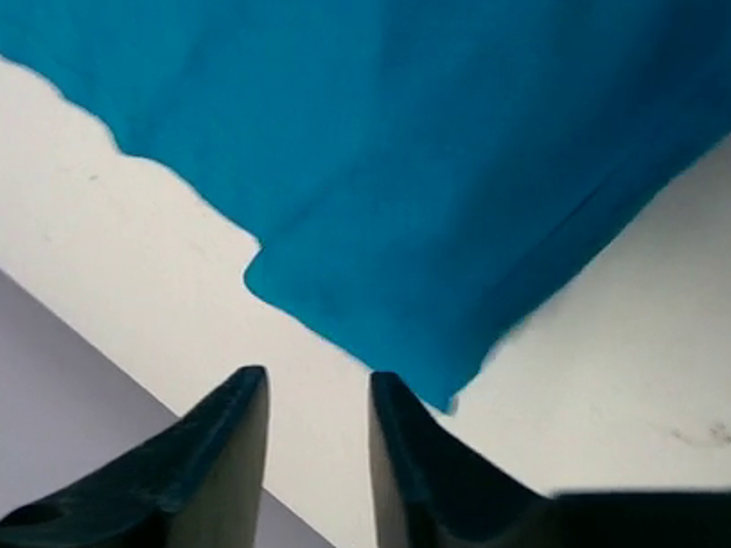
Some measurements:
Projected onto the approach axis, the distance from the fingertips to the teal cloth @ (430, 70) comes to 6.2 cm.
The lateral move that lines the hand up with the teal cloth @ (430, 70) is 2.5 cm right.
